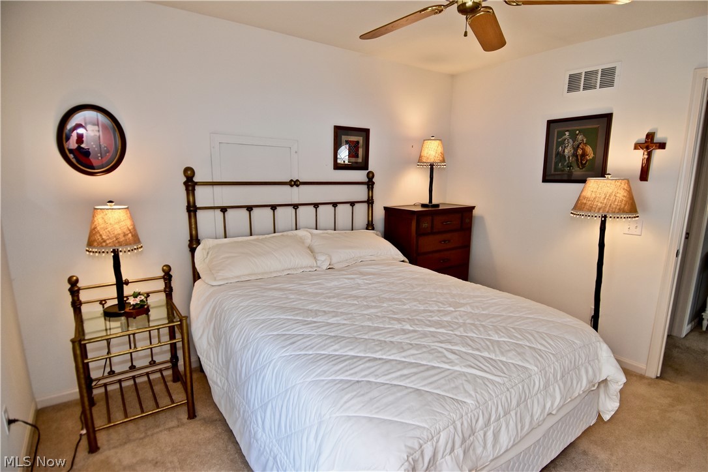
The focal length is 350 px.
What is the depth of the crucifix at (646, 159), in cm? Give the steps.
Edges: (662, 141), (640, 181)
Real size ≈ 32.4 cm
Size in the image = √((662 − 640)² + (181 − 141)²) = 46 px
Depth = focal length × real size / size in the image = 350 × 32.4 / 46 = 246.5 cm
